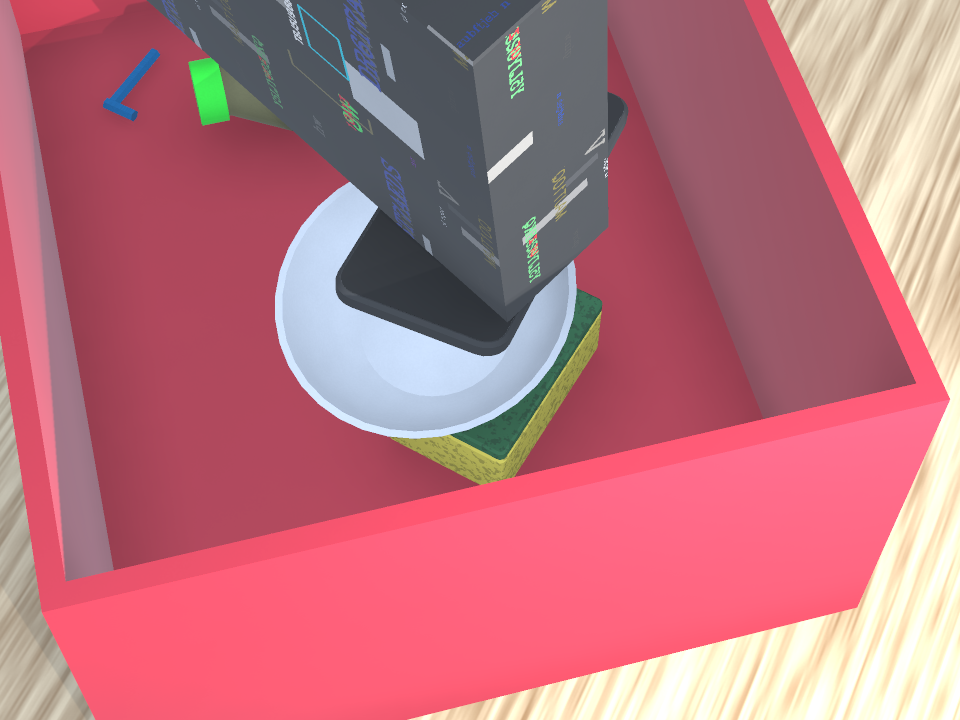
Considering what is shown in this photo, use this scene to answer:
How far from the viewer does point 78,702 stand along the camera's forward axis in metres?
0.725

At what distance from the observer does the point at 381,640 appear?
2.127 ft

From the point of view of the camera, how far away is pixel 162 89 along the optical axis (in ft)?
2.900

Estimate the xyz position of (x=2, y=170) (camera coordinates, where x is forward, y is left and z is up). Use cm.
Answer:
(65.8, 17.2, 6.8)

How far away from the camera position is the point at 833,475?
62.9cm

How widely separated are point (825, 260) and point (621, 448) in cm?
15.2

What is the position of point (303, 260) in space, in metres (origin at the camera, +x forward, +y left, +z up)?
(0.750, 0.073, 0.041)

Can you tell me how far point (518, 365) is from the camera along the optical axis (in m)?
0.739

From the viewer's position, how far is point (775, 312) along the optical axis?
2.428 ft

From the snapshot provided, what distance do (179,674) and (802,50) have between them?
1.514ft

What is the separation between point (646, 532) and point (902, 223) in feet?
0.942

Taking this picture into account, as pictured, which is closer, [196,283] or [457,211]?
[457,211]

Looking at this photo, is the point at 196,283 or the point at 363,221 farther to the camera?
the point at 196,283

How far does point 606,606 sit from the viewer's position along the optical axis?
0.676m

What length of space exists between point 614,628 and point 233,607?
169 millimetres

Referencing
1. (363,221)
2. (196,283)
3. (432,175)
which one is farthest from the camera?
(196,283)

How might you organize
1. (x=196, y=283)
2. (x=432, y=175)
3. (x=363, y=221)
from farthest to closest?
(x=196, y=283) > (x=363, y=221) > (x=432, y=175)

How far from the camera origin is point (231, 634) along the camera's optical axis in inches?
24.05

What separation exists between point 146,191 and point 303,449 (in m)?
0.159

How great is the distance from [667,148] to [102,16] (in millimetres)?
290

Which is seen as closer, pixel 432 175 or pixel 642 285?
pixel 432 175

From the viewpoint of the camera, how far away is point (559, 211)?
64.8cm

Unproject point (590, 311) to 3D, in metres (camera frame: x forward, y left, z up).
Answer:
(0.774, -0.047, 0.021)
